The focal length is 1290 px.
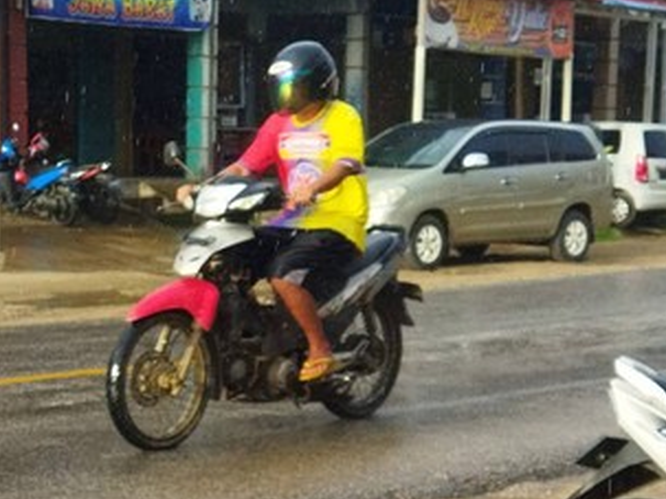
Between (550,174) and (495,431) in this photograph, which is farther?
(550,174)

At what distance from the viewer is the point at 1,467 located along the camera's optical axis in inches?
229

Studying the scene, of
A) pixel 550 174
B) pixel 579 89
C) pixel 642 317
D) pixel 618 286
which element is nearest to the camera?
pixel 642 317

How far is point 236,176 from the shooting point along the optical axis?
20.9 ft

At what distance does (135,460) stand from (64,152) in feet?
55.7

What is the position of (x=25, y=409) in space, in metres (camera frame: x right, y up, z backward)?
(-1.66, -0.87, -6.99)

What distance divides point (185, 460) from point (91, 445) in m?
0.51

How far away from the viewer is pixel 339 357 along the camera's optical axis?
262 inches

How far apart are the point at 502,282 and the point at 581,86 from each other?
16.3m

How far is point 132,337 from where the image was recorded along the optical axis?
19.7ft

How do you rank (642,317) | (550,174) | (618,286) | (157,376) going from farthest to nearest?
(550,174) > (618,286) > (642,317) > (157,376)

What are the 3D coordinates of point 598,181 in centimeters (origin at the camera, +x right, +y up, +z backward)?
(358, 92, -1739)

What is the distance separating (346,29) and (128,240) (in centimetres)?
826

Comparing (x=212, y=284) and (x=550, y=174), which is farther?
(x=550, y=174)

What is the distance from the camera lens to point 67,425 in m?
6.66

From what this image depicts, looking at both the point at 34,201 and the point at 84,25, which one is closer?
the point at 34,201

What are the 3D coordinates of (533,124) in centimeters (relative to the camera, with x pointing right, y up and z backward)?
(258, 161, -1661)

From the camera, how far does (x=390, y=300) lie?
279 inches

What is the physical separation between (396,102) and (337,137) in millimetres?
19834

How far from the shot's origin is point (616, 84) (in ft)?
96.2

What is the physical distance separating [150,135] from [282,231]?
1716 centimetres

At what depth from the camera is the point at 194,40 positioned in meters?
20.5

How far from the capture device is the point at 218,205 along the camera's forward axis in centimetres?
602
